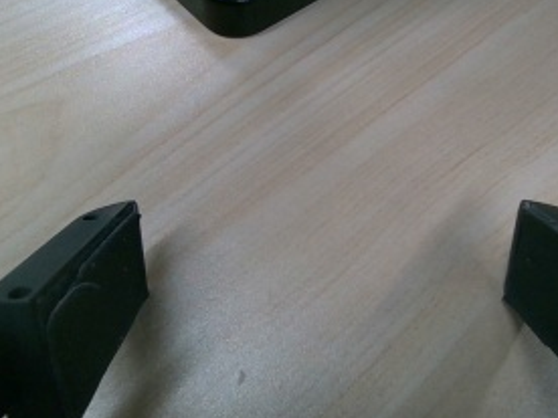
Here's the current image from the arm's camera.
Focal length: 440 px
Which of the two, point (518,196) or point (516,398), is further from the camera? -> point (518,196)
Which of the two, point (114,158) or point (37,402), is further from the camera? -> point (114,158)
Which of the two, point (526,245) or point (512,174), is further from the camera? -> point (512,174)
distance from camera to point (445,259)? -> 10.6cm
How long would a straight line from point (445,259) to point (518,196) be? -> 2.8cm
